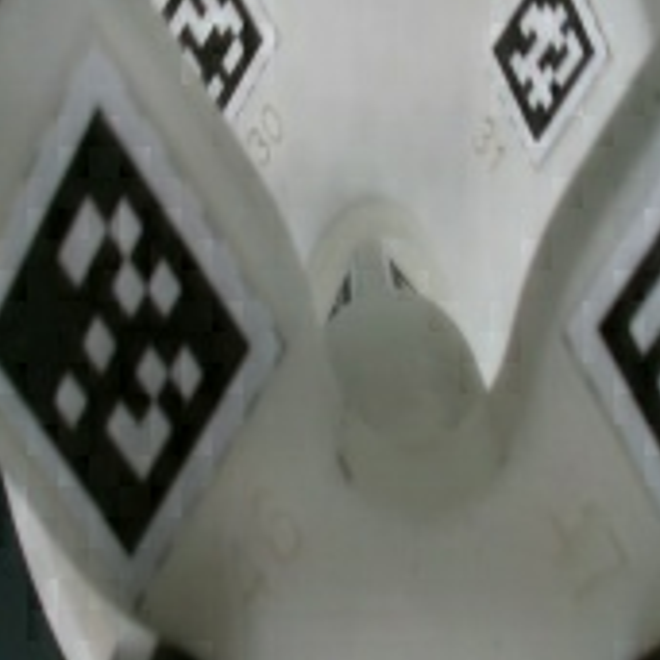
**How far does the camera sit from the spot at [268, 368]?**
About 6.3 centimeters.

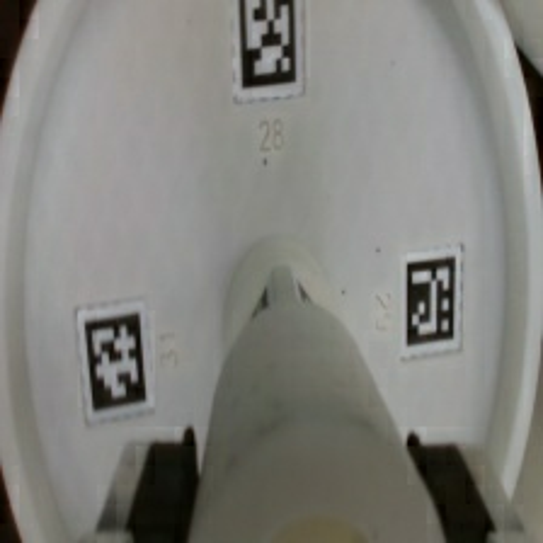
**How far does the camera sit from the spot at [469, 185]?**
About 15.2 centimeters.

